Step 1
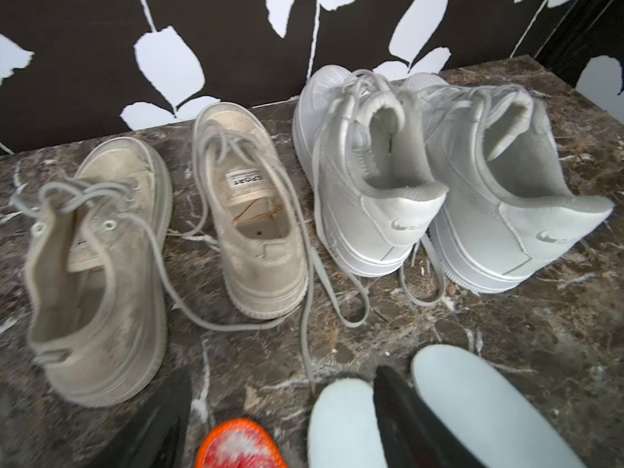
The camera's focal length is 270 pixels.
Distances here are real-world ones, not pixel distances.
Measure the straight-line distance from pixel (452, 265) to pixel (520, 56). 18.5 inches
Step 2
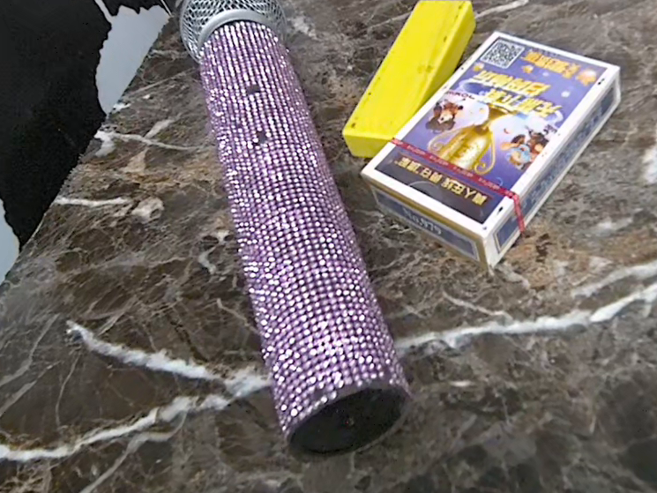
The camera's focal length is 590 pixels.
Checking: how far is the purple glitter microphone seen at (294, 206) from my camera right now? 7.9 inches
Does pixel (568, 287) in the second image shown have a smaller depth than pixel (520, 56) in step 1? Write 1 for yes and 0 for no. 1
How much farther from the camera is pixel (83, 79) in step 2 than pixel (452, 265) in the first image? 5.3 inches
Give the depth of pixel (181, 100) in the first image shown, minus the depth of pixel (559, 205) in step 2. 6.3 inches
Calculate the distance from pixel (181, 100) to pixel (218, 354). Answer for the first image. 12.8 inches
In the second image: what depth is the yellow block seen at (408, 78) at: 10.1 inches
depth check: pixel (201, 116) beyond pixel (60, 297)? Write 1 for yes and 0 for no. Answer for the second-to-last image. 1
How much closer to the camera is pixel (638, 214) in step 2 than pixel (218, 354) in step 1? 1.7 inches
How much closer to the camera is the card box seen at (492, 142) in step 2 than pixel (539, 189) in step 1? 1.9 inches
